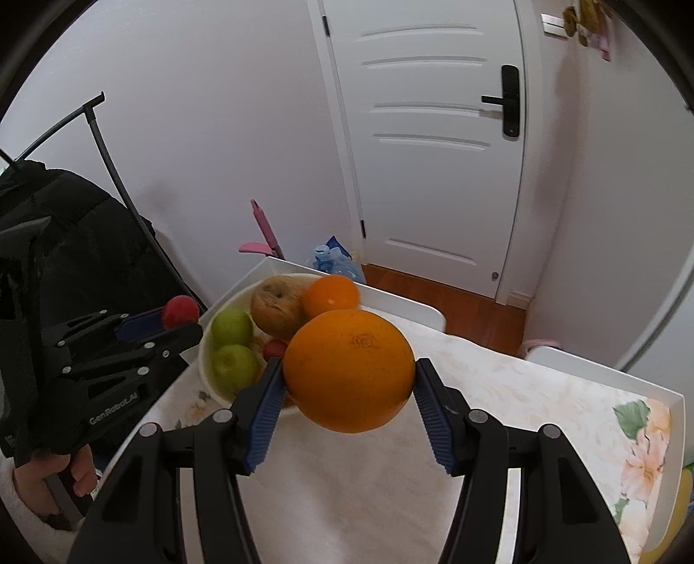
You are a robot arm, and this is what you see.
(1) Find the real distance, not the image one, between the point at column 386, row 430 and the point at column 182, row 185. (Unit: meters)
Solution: Approximately 0.776 meters
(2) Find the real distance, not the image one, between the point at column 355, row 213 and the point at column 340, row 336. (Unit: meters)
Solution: Approximately 1.330 meters
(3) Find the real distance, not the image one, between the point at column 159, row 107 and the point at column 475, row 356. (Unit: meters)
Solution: Approximately 0.878 meters
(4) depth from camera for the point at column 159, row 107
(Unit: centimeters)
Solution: Approximately 43.7 centimeters
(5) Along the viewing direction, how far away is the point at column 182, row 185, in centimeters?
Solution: Approximately 60.5 centimeters
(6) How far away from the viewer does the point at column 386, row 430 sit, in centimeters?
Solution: Approximately 22.5 centimeters
